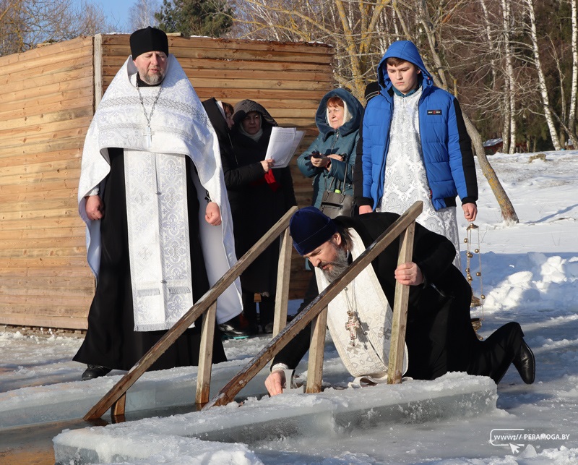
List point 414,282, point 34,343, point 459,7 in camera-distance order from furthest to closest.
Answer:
point 459,7 → point 34,343 → point 414,282

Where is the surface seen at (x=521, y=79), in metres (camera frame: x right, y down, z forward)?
(8.02, -5.26, 29.77)

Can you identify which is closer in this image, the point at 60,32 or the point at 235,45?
the point at 235,45

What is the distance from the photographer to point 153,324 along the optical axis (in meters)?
5.26

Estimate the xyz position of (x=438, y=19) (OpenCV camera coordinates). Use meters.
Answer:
(2.71, -3.87, 15.65)

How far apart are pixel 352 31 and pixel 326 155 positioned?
38.7ft

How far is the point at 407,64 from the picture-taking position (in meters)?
5.09

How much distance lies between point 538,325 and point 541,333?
418 millimetres

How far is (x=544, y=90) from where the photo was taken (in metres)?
28.2

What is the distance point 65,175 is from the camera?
726 cm

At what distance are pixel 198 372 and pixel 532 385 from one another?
1.74m

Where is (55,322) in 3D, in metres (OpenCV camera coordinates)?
(-1.99, 0.77, 7.33)

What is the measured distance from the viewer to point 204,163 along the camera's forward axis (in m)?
5.49

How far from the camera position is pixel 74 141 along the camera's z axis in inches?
283

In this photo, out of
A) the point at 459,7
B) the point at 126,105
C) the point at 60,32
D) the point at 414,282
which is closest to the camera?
the point at 414,282

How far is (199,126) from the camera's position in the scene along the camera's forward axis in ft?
18.1

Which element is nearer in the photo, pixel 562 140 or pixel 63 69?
pixel 63 69

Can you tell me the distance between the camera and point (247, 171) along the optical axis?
6.63 metres

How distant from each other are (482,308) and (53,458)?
456cm

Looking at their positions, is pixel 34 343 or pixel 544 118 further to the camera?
pixel 544 118

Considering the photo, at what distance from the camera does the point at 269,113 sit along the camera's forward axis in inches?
290

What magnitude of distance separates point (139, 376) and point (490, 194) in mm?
17243

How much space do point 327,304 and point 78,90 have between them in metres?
4.40
